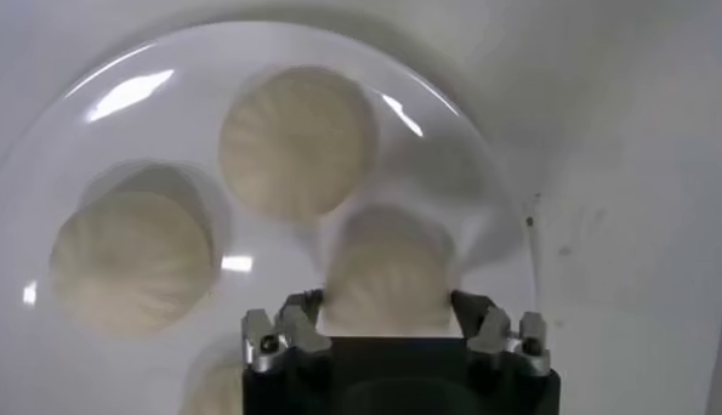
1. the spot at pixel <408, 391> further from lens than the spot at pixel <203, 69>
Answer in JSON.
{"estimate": false}
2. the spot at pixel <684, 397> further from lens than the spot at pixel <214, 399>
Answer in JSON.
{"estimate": true}
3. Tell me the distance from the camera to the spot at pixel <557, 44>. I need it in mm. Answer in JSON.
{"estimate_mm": 257}
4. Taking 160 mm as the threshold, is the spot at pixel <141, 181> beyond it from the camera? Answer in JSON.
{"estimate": true}
